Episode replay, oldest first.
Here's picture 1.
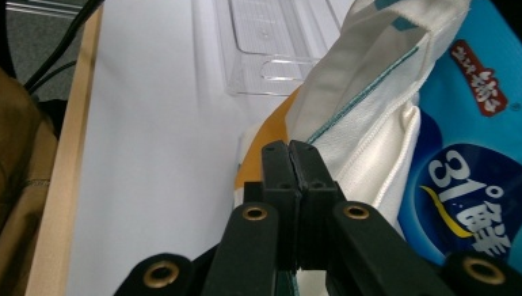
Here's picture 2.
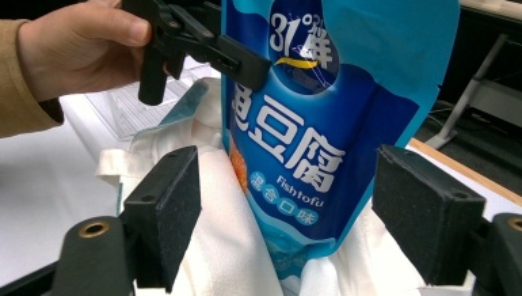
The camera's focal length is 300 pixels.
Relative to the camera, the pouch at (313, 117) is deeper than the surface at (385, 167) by 10 cm.
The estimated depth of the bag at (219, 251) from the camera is 19 cm.
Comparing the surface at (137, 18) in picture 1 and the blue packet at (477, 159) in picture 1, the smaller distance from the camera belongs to the blue packet at (477, 159) in picture 1.
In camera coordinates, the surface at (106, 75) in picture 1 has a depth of 36 cm.
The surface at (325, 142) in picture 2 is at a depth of 18 cm.
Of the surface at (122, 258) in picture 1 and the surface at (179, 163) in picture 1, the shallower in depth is the surface at (122, 258) in picture 1.
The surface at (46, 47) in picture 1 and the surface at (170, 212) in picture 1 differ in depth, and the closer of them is the surface at (170, 212) in picture 1.
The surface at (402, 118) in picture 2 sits 15 cm from the camera.
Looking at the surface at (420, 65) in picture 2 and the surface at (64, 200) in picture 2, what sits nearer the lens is the surface at (420, 65) in picture 2.
